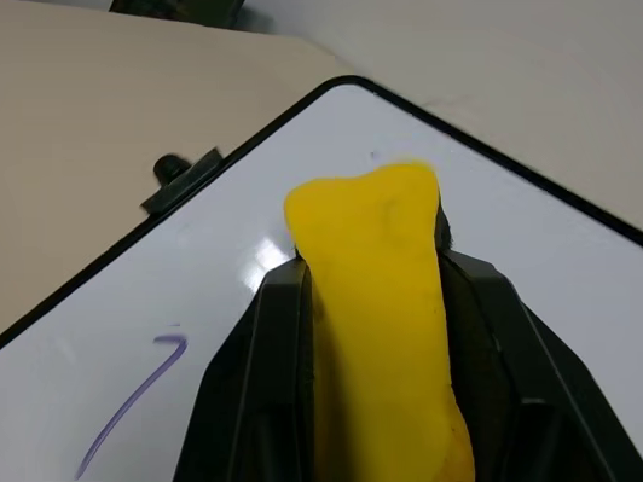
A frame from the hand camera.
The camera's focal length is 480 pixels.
Along the viewing direction, how far away is point (433, 334), in mm?
Answer:
83 millimetres.
Tell me the distance from the viewpoint to point (346, 477). In mm, please.
Answer:
76 millimetres.
Please estimate how far point (365, 303) lies from point (395, 114). In mm, please.
Answer:
99 millimetres.
Point (322, 416) is how far from the camera, in mm?
Answer:
81 millimetres.
Could you estimate how far point (117, 433) is from the camera, in mm?
Answer:
129 millimetres.
Tell me the distance from the camera to point (365, 303). In mm, please.
Answer:
88 millimetres.
I need to know if point (366, 126) is closer than 300 millimetres to the camera.
Answer:
Yes.
For this image, is point (395, 114) less than 400 millimetres away from the camera?
Answer:
Yes.
